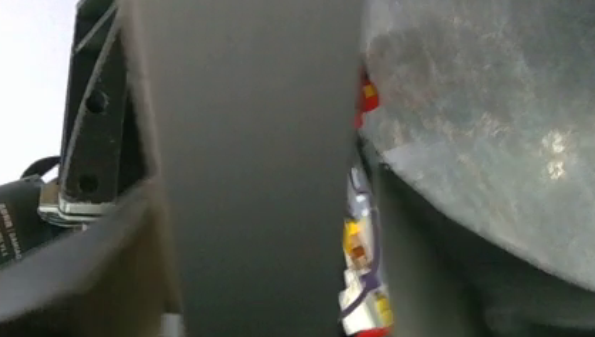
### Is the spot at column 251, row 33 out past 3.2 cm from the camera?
Yes.

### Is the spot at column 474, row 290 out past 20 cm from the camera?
No.

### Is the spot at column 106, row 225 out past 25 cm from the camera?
No.

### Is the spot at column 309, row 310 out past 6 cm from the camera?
Yes.

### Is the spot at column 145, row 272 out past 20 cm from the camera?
No.

